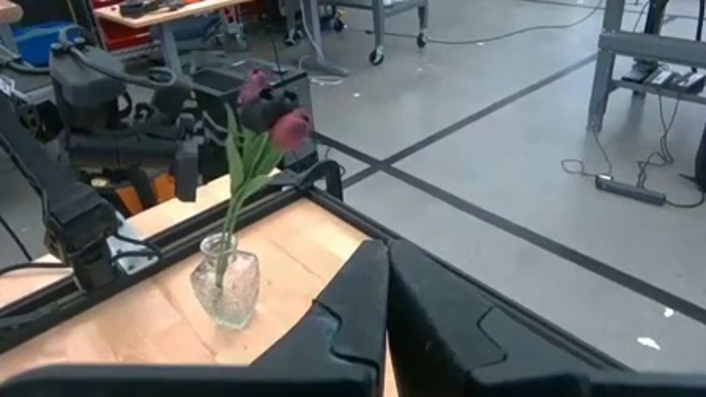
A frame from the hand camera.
How far away from the viewer does pixel [552, 14] sit?
(1) 3.5 m
(2) 4.9 m
Answer: 2
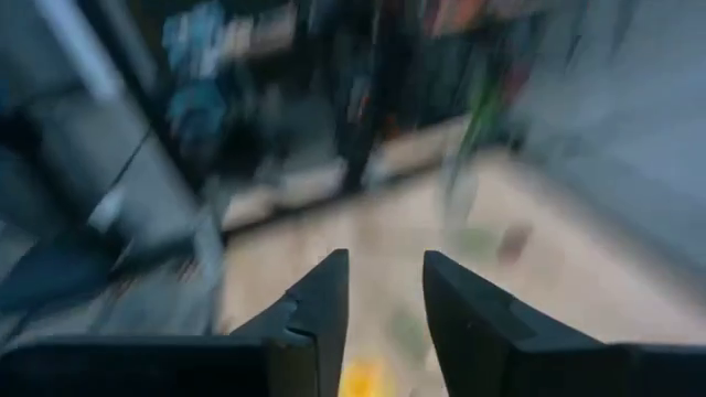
How far away from the viewer does pixel [17, 255] sit?
(1) 1.7 m
(2) 3.1 m
Answer: 1
